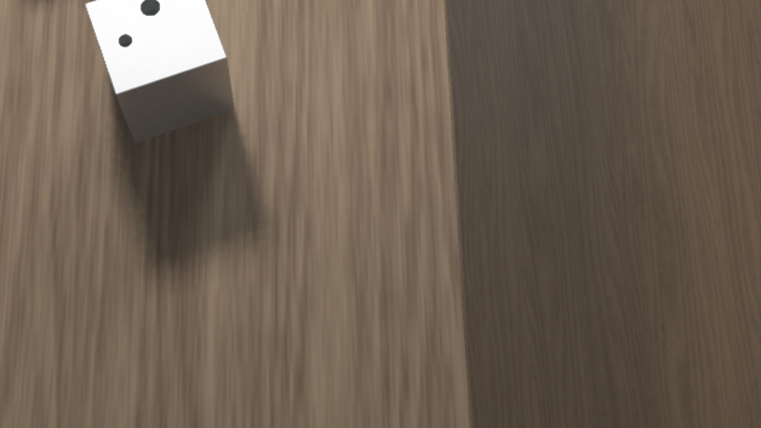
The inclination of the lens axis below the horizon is 73 degrees.
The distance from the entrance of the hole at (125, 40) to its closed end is 0.010 m.
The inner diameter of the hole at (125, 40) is 0.008 m.
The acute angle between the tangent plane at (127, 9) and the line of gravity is 90 degrees.
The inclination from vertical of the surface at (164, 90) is 0 degrees.
